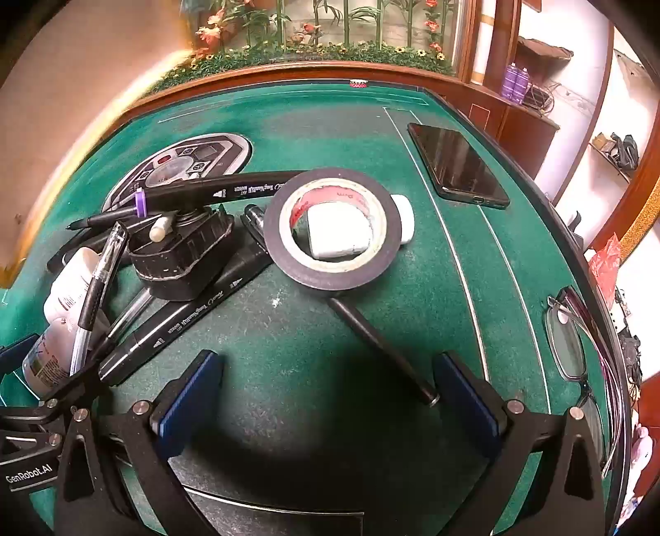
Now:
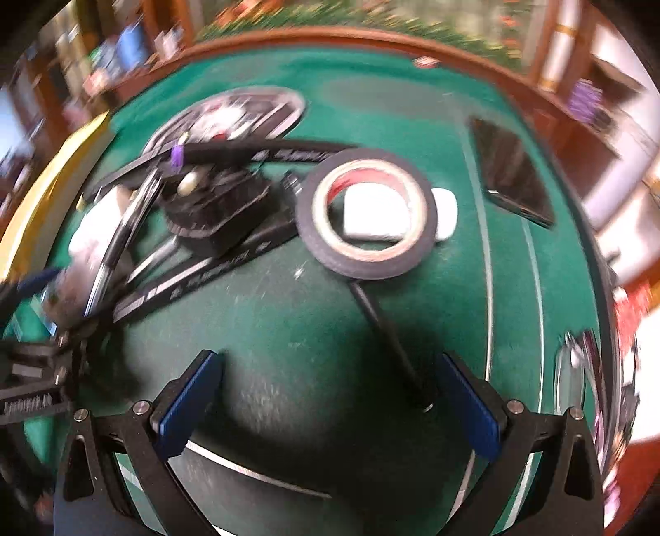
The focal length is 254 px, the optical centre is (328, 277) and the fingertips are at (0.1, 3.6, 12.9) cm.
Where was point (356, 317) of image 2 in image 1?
[341, 331]
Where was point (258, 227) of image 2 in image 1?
[227, 265]
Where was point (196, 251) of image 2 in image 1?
[171, 299]
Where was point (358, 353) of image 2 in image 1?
[350, 366]
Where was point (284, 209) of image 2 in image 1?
[249, 243]
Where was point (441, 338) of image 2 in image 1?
[428, 333]
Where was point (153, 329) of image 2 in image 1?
[141, 383]
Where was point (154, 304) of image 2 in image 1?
[138, 358]
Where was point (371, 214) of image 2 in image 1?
[335, 230]
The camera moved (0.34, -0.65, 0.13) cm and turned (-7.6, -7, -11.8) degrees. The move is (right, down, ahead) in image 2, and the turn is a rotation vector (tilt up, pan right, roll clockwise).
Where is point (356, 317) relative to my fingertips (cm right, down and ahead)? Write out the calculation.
Same point in image 1: (341, 331)
Lens distortion: small
Without the rotation = (341, 331) rotated by (7.6, 7, 11.8) degrees = (364, 302)
Shift in y = 302 - 317 = -15 px
Pixels from centre = 302 - 277 = 25 px
Depth = (focal length * move down - pixels from centre * move ahead) / shift = (254 * (-0.65) - 25 * 0.13) / (-15) = (-165.1 - 3.25) / (-15) = -168.35 / (-15) = 11.2 cm
Right of the camera = (x - centre x) * depth / focal length = (356 - 328) * 11.2 / 254 = 1.2 cm
Down from the camera = (y - centre y) * depth / focal length = (317 - 277) * 11.2 / 254 = 1.8 cm
From the fingertips = (right, down, depth) - fingertips = (1.2, 1.8, 11.2) - (0.1, 3.6, 12.9) = (1.1, -1.8, -1.7) cm
Between the fingers? no
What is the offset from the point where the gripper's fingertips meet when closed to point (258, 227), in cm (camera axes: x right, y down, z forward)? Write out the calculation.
Same point in image 1: (227, 265)
Lens distortion: small
Without the rotation = (227, 265) rotated by (7.6, 7, 11.8) degrees = (268, 215)
Shift in y = 215 - 227 = -12 px
Pixels from centre = 215 - 277 = -62 px
Depth = (focal length * move down - pixels from centre * move ahead) / shift = (254 * (-0.65) - (-62) * 0.13) / (-12) = (-165.1 - (-8.06)) / (-12) = -157.04 / (-12) = 13.1 cm
Right of the camera ~ -3.8 cm
Down from the camera ~ -2.7 cm
From the fingertips = (right, down, depth) - fingertips = (-3.8, -2.7, 13.1) - (0.1, 3.6, 12.9) = (-3.9, -6.3, 0.2) cm
Between the fingers? no
